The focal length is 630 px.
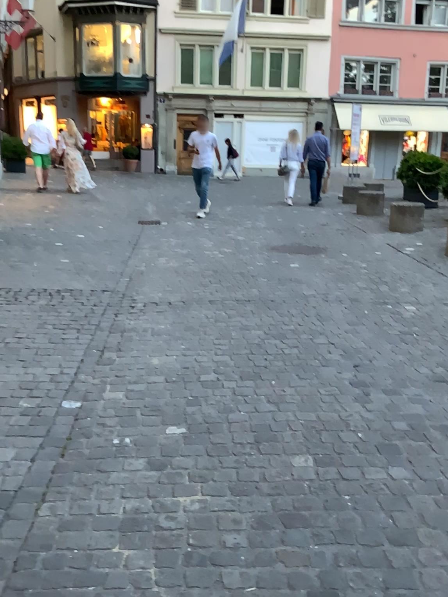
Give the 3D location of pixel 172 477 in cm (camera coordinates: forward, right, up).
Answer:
(244, -20, -69)

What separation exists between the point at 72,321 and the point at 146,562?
2647 mm

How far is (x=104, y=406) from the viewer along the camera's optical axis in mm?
3081

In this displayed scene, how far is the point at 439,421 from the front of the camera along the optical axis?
295 cm

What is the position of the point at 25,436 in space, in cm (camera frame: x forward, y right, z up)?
(276, -87, -60)

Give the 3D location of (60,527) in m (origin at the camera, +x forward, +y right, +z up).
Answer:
(2.14, -0.55, -0.77)

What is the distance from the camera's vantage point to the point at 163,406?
3087 millimetres

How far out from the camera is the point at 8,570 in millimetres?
1935

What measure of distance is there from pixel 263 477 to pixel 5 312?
2.78m

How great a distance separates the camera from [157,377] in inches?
136

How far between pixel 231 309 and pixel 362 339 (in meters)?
1.07

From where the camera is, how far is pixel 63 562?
1966 mm

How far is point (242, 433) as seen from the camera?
2810mm

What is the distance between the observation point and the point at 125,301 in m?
4.92

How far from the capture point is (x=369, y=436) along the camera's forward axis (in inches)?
110

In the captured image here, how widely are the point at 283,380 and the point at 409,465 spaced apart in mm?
996

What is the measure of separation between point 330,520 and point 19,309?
10.3ft
